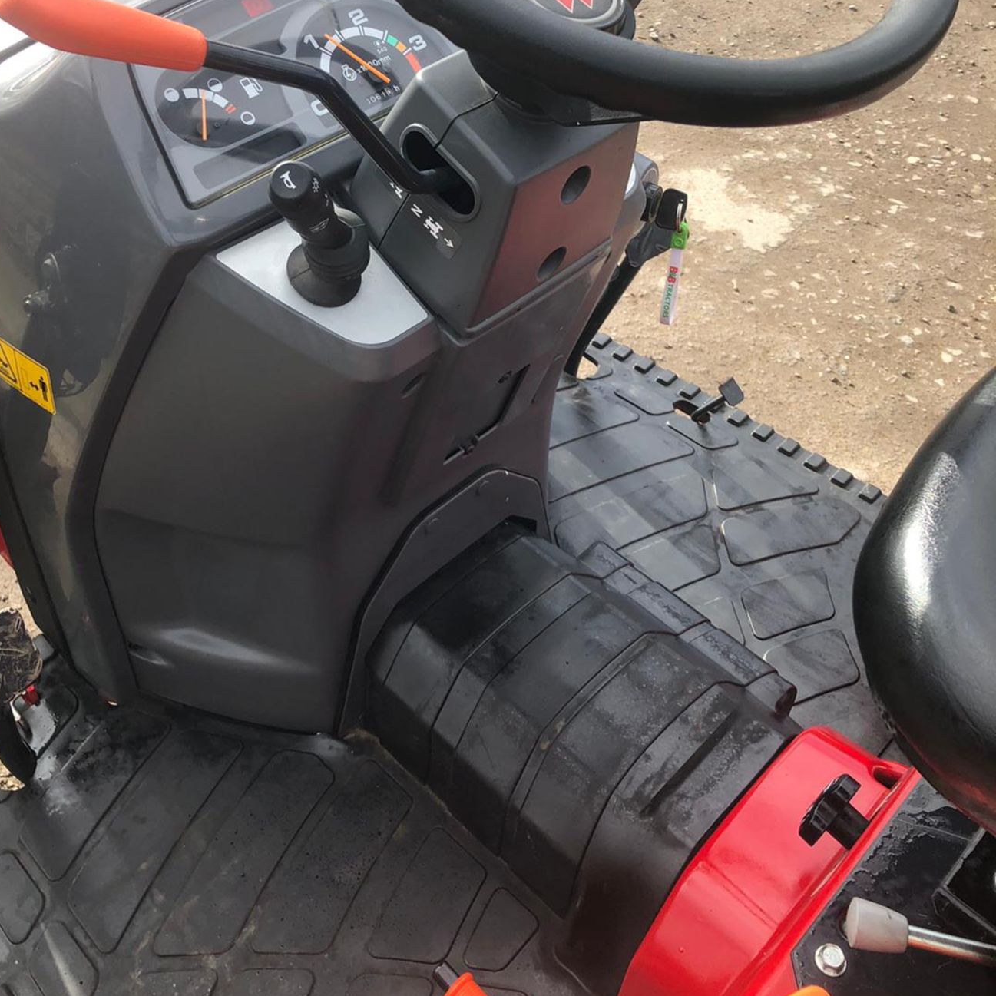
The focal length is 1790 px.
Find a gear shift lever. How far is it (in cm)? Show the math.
Location: (319, 238)
Edges: (290, 160), (345, 302)
Size in pixels = √((345 - 290)² + (302 - 160)²) = 152 px
Actual size ≈ 8.0 cm
Distance = focal length × actual size / size in pixels = 1790 × 8.0 / 152 = 94.2 cm
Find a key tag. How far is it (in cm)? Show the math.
Location: (673, 275)
Edges: (664, 323), (685, 220)
Size in pixels = √((685 - 664)² + (323 - 220)²) = 105 px
Actual size ≈ 8.3 cm
Distance = focal length × actual size / size in pixels = 1790 × 8.3 / 105 = 141.5 cm
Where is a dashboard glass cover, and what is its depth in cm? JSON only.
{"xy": [306, 33], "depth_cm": 107.3}
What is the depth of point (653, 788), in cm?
101.4
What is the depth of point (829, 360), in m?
1.863
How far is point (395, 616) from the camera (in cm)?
111.2
